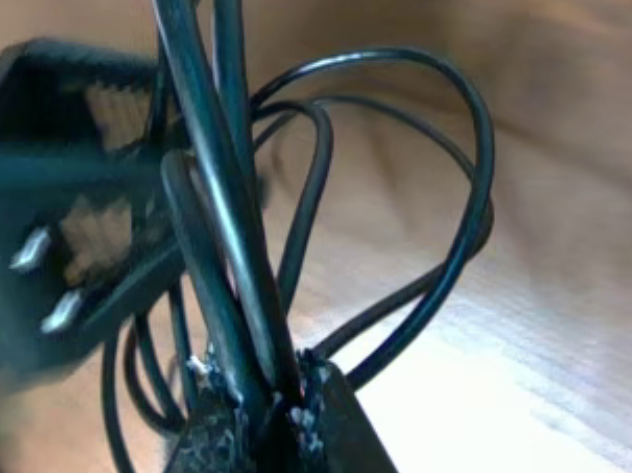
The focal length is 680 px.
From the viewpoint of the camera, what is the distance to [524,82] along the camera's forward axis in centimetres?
29.7

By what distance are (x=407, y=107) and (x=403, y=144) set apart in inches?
0.71

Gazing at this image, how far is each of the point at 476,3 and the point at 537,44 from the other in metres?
0.04

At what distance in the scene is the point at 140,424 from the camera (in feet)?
1.29

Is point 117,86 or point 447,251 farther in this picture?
point 447,251

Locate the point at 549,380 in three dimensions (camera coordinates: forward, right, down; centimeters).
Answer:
(29.0, 9.4, 5.8)

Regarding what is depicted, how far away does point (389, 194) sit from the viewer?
12.82 inches

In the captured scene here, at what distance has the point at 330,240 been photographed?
34.0 cm

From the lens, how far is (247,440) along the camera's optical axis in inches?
3.10

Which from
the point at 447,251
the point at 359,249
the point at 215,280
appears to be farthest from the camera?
the point at 359,249

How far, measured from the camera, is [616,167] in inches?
11.00

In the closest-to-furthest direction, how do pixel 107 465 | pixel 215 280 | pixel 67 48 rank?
pixel 215 280, pixel 67 48, pixel 107 465

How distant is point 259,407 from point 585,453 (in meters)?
0.23

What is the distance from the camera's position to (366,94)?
33.3 centimetres

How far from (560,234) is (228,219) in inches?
8.87

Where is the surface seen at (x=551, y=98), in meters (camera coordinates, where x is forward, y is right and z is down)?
(0.292, 0.099, -0.059)

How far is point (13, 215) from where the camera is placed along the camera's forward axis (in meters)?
0.17

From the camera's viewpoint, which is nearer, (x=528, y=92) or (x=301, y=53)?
(x=528, y=92)

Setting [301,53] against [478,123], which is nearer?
[478,123]

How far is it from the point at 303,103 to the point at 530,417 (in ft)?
0.59

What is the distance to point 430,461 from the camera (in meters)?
0.31

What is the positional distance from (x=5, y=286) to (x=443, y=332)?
198 millimetres

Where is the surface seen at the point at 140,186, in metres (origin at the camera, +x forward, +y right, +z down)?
(0.178, -0.047, -0.014)
